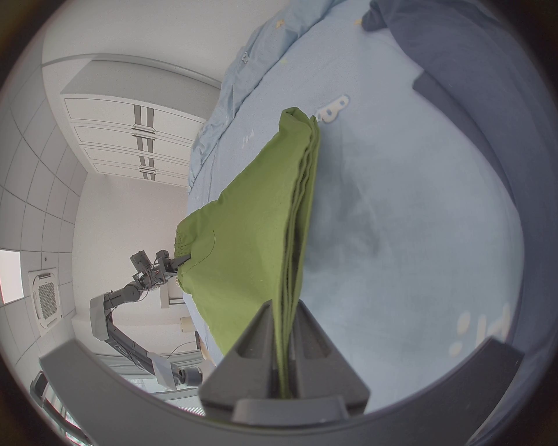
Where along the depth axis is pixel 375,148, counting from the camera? Roughly 0.111 m
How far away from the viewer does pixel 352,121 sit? Roughly 0.128 m
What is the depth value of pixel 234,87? Roughly 0.396 m
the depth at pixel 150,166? Roughly 1.536 m
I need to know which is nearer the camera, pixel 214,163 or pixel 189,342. Pixel 214,163
